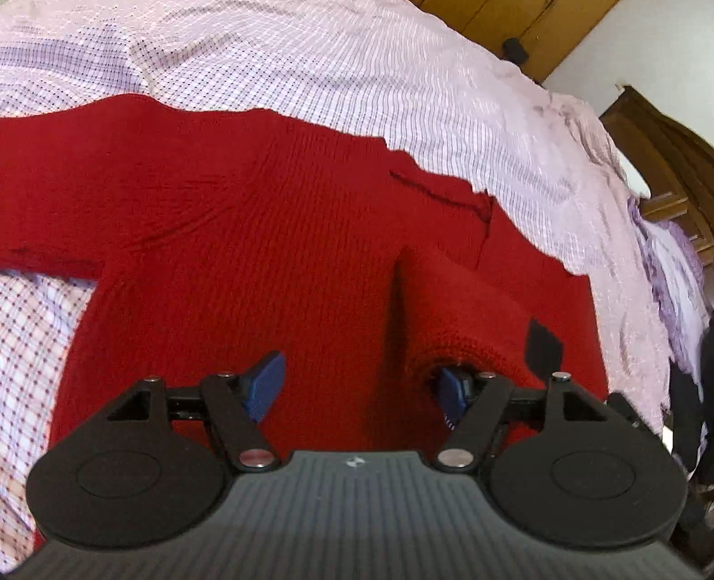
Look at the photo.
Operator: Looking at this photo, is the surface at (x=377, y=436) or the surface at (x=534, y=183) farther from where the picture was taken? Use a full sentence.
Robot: For the surface at (x=377, y=436) versus the surface at (x=534, y=183), the deeper object is the surface at (x=534, y=183).
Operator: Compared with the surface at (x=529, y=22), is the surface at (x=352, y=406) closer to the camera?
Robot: yep
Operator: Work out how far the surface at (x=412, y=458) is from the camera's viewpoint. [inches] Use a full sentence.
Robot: The camera is separated from the surface at (x=412, y=458) by 2.4 inches.
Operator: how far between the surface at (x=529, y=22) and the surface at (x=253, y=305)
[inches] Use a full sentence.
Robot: The straight-line distance between the surface at (x=529, y=22) and the surface at (x=253, y=305) is 118.3 inches.
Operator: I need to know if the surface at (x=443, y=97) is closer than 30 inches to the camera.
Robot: yep
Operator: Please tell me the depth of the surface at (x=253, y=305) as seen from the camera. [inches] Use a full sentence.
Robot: Judging by eye, the surface at (x=253, y=305) is 7.3 inches from the camera.
